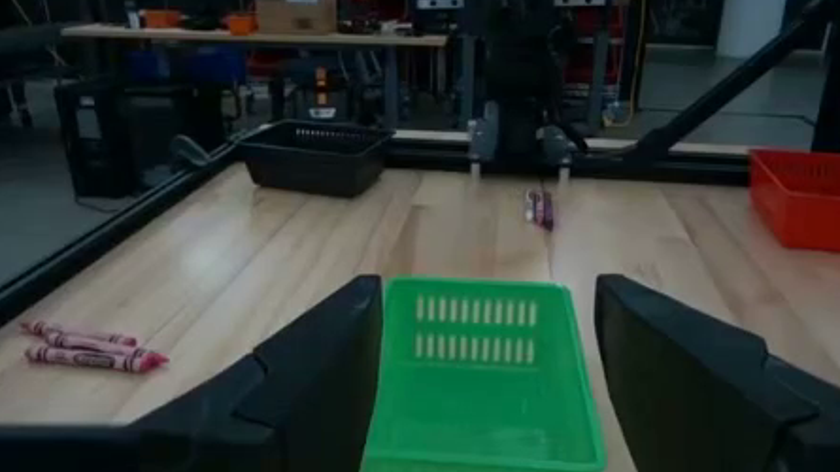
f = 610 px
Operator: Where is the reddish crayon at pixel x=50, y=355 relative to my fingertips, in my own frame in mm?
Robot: The reddish crayon at pixel x=50, y=355 is 264 mm left, 170 mm down and 232 mm forward.
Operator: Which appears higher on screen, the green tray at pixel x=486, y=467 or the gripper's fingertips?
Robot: The gripper's fingertips are higher in the image.
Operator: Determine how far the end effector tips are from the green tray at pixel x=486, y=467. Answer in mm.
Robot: About 158 mm.
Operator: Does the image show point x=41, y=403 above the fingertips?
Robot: No.
